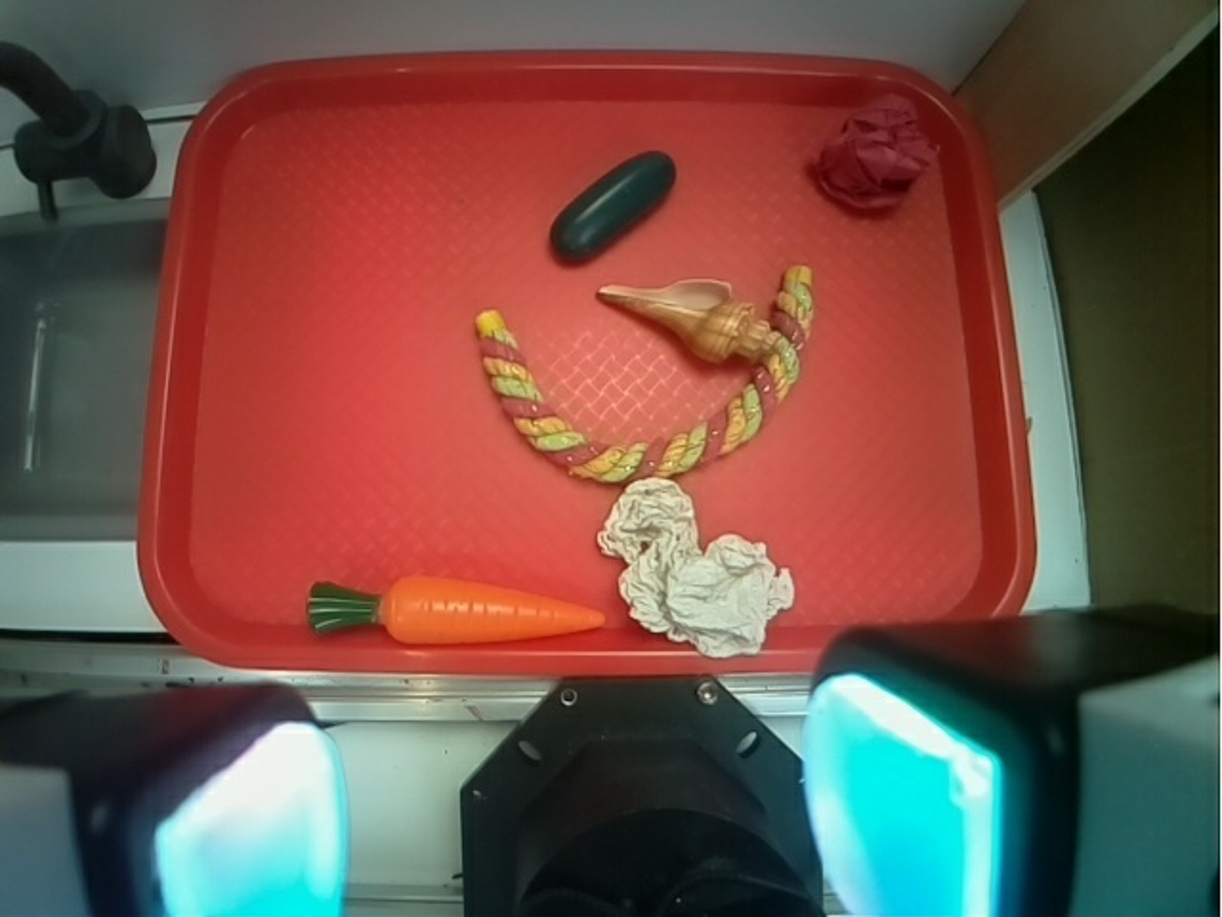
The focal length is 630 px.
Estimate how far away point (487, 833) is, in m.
0.255
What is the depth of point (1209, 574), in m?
0.238
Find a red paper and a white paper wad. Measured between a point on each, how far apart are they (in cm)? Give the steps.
Red paper: pixel (873, 151), depth ≈ 28.3 cm
White paper wad: pixel (697, 575), depth ≈ 26.1 cm
Offset in the image plane ≈ 21.1 cm
Depth offset = 28.3 - 26.1 = 2.2 cm
Distance = √(offset in the image plane² + depth offset²) = √(21.1² + 2.2²) = 21.2 cm
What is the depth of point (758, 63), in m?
0.312
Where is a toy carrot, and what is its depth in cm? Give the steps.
Position in the image: (461, 612)
Opposite edges: (308, 611), (598, 611)
Span in the image = 598 - 308 = 290 px
True span ≈ 12.7 cm
Depth = focal length × true span / span in the image = 630 × 12.7 / 290 = 27.6 cm
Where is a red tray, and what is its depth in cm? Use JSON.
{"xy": [346, 287], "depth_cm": 30.9}
